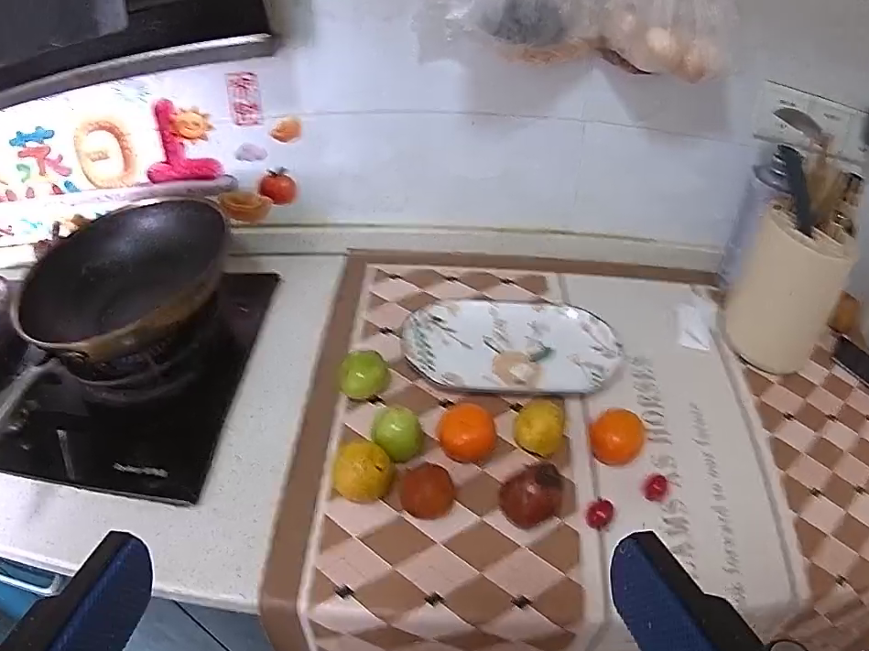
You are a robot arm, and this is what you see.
Query: Which is physically smaller: the yellow fruit near <362, 466>, or the oval floral plate near <458, 341>?
[A] the yellow fruit [B] the oval floral plate
Result: A
Query: In the wrist camera image, does the brown fruit near <529, 499> need to be moved right or left to be at the yellow fruit near <362, 466>?
[A] left [B] right
Result: A
Query: Which vertical direction in the frame gets the oval floral plate near <458, 341> over to the brown fruit near <529, 499>?
[A] up [B] down
Result: B
